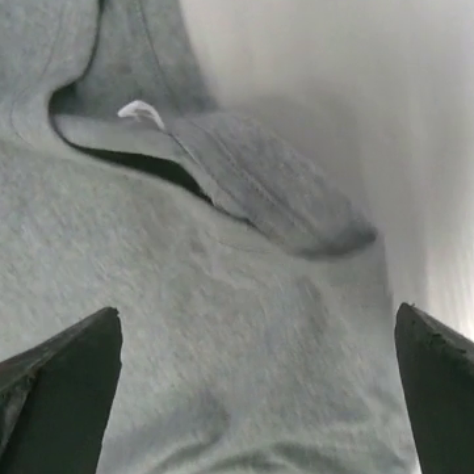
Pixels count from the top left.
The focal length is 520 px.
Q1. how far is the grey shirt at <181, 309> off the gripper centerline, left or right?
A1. Something like 3.8 centimeters left.

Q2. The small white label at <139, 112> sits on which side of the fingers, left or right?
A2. Left, no doubt.

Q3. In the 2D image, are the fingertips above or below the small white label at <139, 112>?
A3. In the 2D image, the fingertips are below the small white label at <139, 112>.

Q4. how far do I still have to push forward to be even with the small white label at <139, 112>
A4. 9.6 centimeters more.

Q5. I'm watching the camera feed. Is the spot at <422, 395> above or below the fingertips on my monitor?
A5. In the image, the spot at <422, 395> is below the fingertips.

